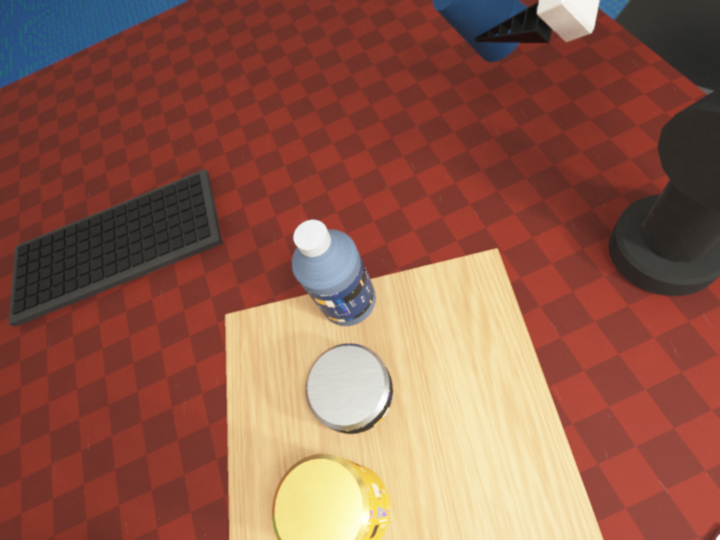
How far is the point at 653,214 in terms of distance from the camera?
16.50 inches

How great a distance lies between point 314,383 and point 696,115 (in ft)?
1.23

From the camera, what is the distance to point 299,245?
0.39 metres

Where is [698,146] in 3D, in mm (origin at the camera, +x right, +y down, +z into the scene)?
(236, -86, 316)

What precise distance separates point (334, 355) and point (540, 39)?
0.38m

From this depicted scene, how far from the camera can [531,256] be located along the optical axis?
502 millimetres

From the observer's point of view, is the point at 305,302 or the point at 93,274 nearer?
the point at 305,302

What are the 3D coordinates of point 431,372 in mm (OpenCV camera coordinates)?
(73, 105, 466)

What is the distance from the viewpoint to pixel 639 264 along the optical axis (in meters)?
0.44

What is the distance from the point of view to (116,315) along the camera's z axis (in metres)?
0.58

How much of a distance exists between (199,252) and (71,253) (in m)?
0.19

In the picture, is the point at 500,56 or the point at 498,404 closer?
the point at 498,404

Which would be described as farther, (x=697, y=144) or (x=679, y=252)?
(x=679, y=252)

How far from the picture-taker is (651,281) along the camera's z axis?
0.44 m

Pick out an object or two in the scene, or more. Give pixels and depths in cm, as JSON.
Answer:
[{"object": "keyboard", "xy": [113, 247], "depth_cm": 61.4}, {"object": "bottle", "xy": [333, 274], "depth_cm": 41.3}, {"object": "can", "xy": [348, 389], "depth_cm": 44.0}]

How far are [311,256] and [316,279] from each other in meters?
0.02

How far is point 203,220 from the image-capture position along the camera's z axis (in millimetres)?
602

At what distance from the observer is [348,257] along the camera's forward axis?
42.0cm
